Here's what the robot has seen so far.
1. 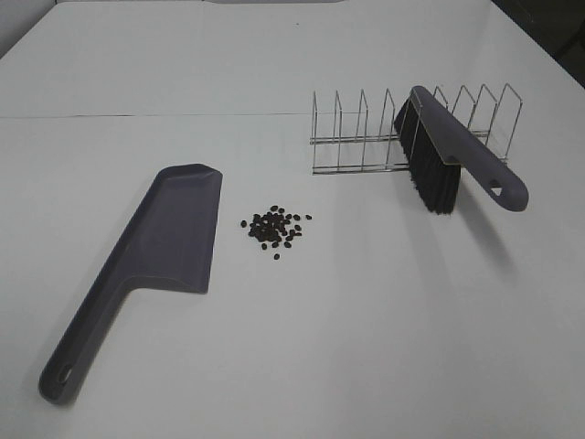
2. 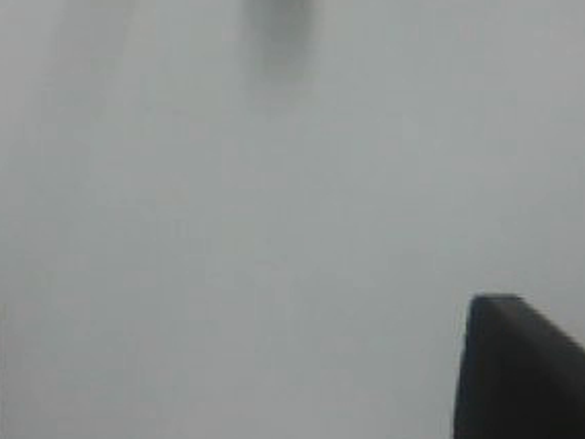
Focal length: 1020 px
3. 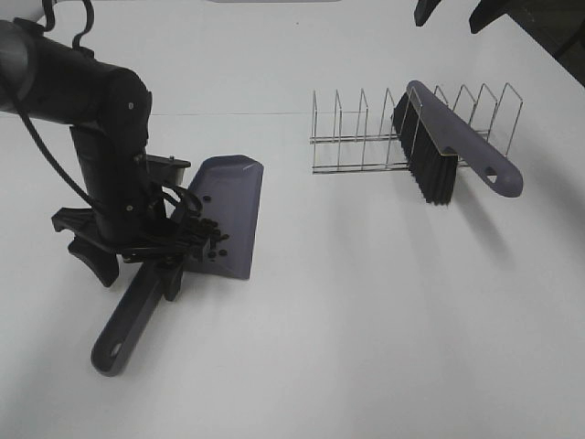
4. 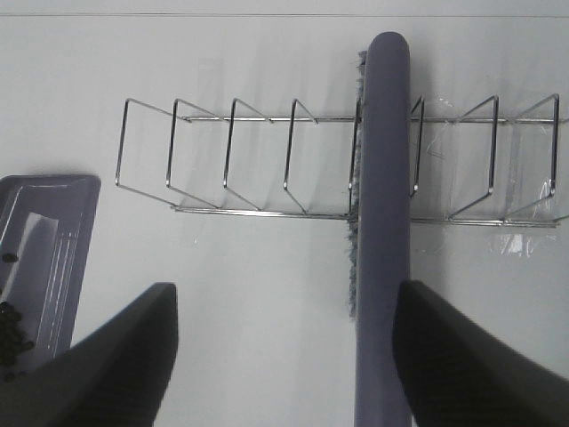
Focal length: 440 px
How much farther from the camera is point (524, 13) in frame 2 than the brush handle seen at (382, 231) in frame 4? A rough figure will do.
0.21 metres
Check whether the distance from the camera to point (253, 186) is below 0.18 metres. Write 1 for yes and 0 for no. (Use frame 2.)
0
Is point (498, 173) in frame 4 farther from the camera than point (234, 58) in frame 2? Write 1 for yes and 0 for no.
0
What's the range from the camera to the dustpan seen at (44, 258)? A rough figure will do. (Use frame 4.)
0.40 metres
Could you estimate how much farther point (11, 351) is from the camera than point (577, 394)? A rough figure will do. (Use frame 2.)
0.28 metres
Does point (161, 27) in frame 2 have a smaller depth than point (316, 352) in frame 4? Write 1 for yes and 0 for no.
0
